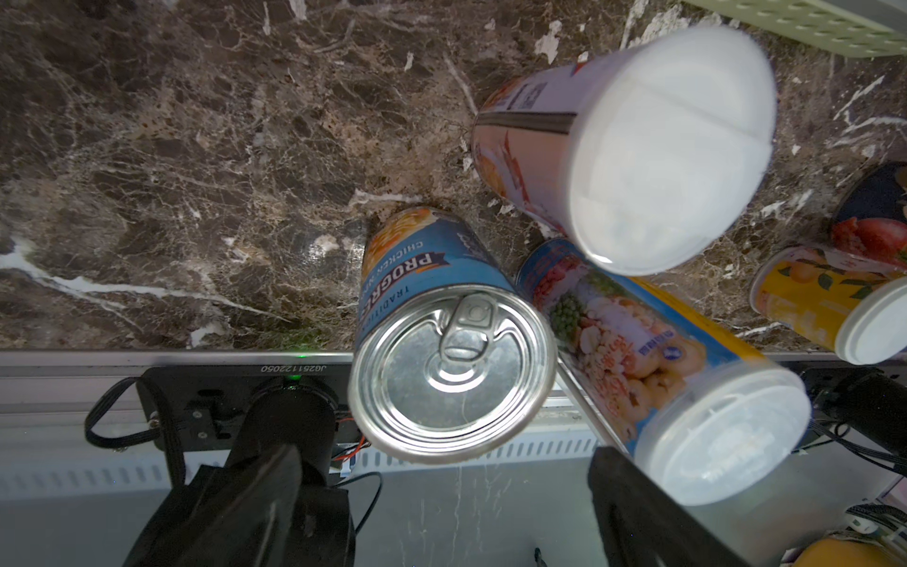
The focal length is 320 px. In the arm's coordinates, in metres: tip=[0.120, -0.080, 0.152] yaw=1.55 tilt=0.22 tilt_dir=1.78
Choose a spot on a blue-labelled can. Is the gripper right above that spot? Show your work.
Blue-labelled can: pixel (455, 363)
Spot straight below the gripper: (424, 380)
Gap right in the picture ≈ 0.012 m
Gap up in the picture ≈ 0.005 m
Picture right, in the arm's axes = (cos(yaw), sin(yaw)) = (cos(1.55), sin(1.55)) = (0.021, 1.000)
Picture up, in the arm's axes = (-sin(yaw), cos(yaw)) = (-1.000, 0.021)
Move = gap right × picture right + gap up × picture up = 0.012 × (0.021, 1.000) + 0.005 × (-1.000, 0.021) = (-0.005, 0.012) m
Target = tip + move = (0.120, -0.080) + (-0.005, 0.012) = (0.115, -0.068) m
Distance to move = √((-0.005)² + 0.012²) = 0.013 m
Lined up (within 0.02 m)? 0.013 < 0.02, so yes
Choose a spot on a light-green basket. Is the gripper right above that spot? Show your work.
Light-green basket: pixel (814, 22)
Spot straight below the gripper: (424, 380)
Gap right in the picture ≈ 0.272 m
Gap up in the picture ≈ 0.144 m
Picture right, in the arm's axes = (cos(yaw), sin(yaw)) = (cos(1.55), sin(1.55)) = (0.021, 1.000)
Picture up, in the arm's axes = (-sin(yaw), cos(yaw)) = (-1.000, 0.021)
Move = gap right × picture right + gap up × picture up = 0.272 × (0.021, 1.000) + 0.144 × (-1.000, 0.021) = (-0.138, 0.275) m
Target = tip + move = (0.120, -0.080) + (-0.138, 0.275) = (-0.018, 0.195) m
Distance to move = √((-0.138)² + 0.275²) = 0.308 m
Lined up (within 0.02 m)? 0.308 ≥ 0.02, so no
